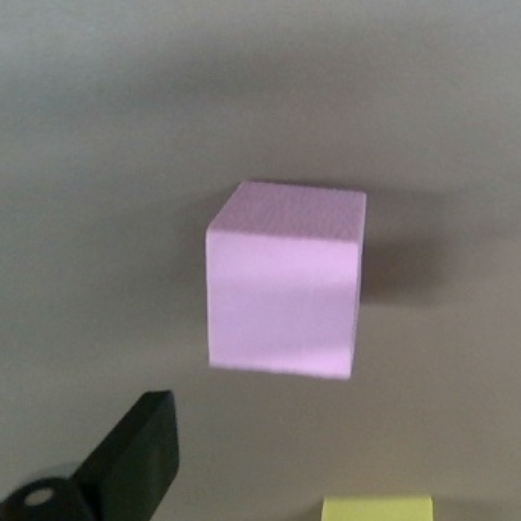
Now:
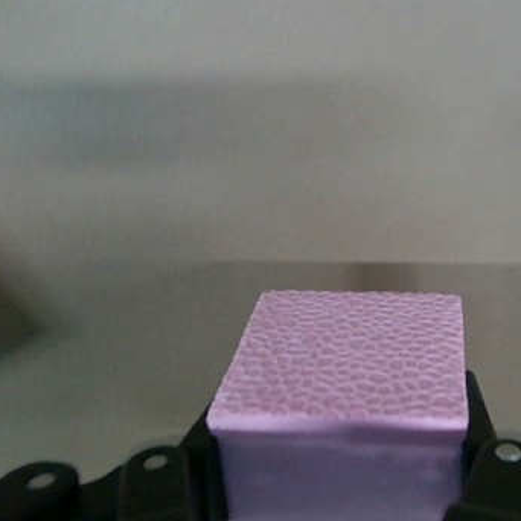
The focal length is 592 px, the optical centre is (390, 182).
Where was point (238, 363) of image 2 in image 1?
moved
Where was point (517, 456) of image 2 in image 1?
on the gripper
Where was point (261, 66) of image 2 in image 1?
out of view
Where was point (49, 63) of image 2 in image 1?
out of view
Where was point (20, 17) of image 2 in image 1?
out of view
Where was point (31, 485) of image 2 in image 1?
on the gripper
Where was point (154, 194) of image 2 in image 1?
out of view
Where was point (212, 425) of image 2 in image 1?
on the gripper
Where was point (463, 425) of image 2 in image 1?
on the gripper
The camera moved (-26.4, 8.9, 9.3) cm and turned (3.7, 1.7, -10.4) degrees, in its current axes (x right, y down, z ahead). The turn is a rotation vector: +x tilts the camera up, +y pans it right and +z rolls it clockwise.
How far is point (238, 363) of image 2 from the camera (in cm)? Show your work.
Match in image 1: it moved, so can't triangulate
Depth by eye ≈ 13.8 cm
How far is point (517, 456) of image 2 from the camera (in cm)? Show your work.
Match in image 1: it moves with the camera, so can't triangulate
Depth by eye ≈ 11.3 cm
